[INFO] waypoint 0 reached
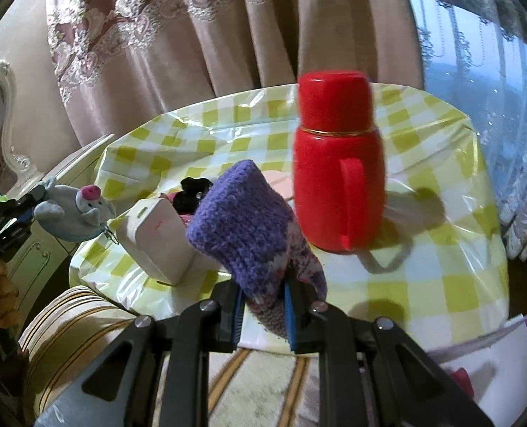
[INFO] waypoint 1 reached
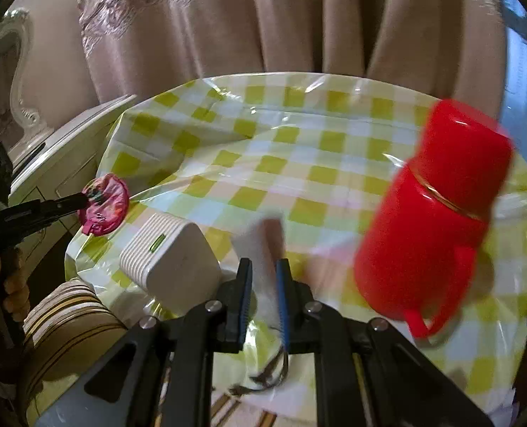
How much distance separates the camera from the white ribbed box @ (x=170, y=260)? about 7.0 inches
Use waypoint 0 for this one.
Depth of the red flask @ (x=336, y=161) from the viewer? about 8.4 inches
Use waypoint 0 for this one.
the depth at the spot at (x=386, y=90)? about 18.5 inches
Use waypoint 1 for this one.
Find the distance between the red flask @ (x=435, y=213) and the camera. about 4.9 inches
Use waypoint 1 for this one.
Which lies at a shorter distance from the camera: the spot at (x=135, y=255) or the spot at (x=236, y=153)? the spot at (x=135, y=255)
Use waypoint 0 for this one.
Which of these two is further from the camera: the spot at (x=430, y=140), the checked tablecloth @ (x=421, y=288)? the spot at (x=430, y=140)
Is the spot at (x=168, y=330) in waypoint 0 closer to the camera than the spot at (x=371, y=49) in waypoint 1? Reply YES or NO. YES
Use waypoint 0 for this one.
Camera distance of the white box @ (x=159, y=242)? about 10.6 inches
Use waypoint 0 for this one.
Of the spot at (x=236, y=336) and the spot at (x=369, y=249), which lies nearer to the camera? the spot at (x=236, y=336)
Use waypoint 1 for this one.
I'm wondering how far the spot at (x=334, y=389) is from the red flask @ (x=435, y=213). about 5.8 inches
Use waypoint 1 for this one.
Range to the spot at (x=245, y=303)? about 3.2 inches
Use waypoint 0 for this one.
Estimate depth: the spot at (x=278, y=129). about 23.4 inches
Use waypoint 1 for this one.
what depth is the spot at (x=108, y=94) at about 25.3 inches
